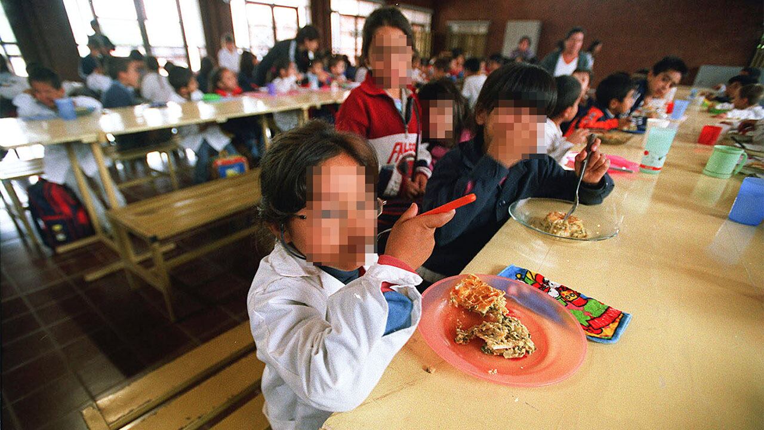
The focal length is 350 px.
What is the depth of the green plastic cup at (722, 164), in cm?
176.6
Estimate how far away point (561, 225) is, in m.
1.161
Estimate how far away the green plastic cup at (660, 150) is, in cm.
178.9
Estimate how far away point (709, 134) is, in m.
2.451
